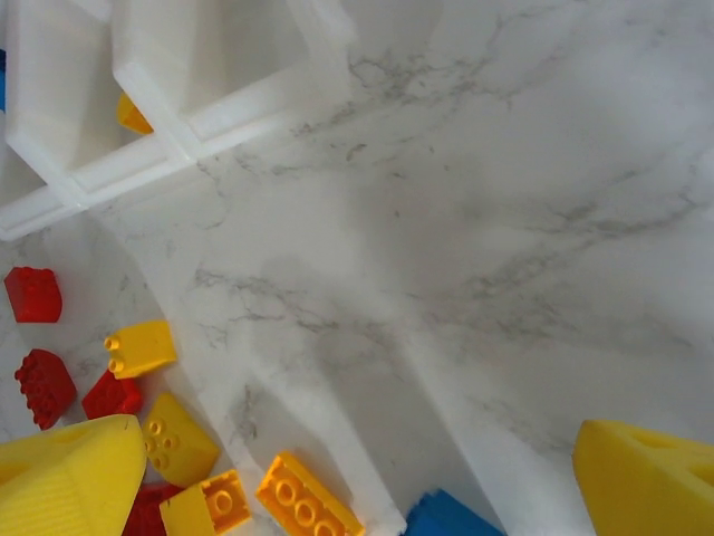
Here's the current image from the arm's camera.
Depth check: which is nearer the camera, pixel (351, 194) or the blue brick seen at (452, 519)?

The blue brick seen at (452, 519)

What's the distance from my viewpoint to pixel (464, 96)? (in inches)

9.5 inches

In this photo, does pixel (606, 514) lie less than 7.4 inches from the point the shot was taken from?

Yep

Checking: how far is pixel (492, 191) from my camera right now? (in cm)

22.9 centimetres

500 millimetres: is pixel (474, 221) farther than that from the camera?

Nope

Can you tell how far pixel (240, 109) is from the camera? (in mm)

262 millimetres

